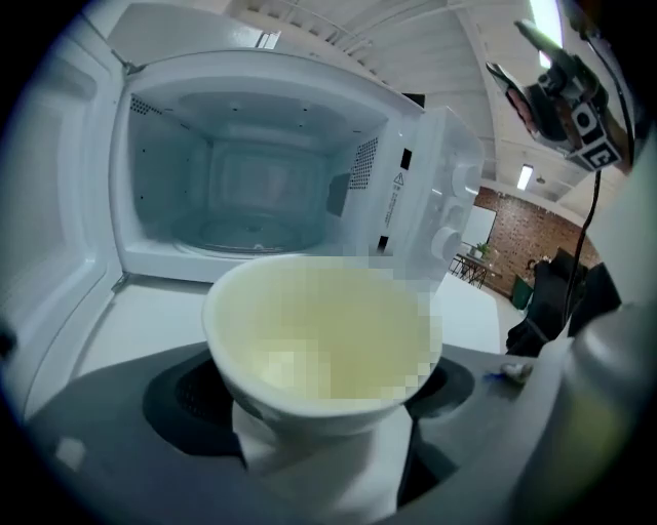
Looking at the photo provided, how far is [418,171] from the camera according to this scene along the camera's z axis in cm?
14.1

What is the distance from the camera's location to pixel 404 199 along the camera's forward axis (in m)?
0.16

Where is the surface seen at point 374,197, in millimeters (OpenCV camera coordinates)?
(48, -70, 160)

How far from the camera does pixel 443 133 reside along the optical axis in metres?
0.11

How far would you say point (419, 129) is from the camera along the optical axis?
0.13m

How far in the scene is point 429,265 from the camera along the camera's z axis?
0.17m

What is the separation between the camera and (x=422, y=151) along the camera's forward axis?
132 mm

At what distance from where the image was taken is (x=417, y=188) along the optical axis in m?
0.15

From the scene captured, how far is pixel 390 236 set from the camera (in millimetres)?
177

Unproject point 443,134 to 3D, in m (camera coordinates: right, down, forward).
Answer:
(0.118, -0.133, 0.113)

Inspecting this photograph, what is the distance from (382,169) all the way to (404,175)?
1.11 inches

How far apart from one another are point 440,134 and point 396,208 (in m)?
0.10

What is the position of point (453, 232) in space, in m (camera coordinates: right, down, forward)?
(0.142, -0.034, 0.151)

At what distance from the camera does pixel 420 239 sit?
6.27 inches
